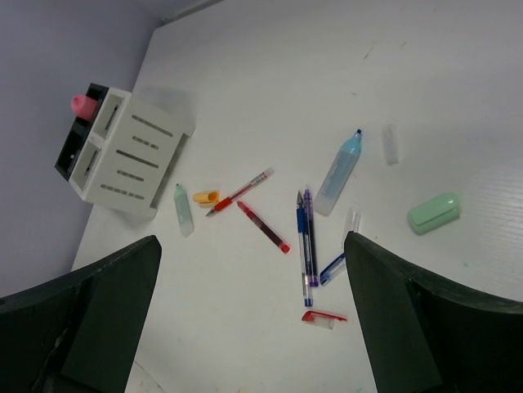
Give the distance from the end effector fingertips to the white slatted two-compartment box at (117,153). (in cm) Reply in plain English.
The distance from the fingertips to the white slatted two-compartment box is 44.4 centimetres.
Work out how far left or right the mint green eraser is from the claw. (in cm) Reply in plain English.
The lateral shift required before the jaws line up with the mint green eraser is 15.5 centimetres right.
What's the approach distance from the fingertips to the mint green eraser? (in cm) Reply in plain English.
Along the tool axis, the mint green eraser sits beyond the tool tip by 9.1 centimetres.
